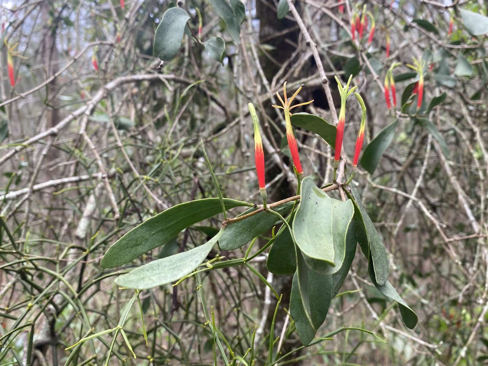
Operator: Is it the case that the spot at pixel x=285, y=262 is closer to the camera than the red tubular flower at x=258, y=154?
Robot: no
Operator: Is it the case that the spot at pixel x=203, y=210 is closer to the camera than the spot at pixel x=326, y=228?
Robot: no
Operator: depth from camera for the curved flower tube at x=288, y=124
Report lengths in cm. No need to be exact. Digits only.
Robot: 18
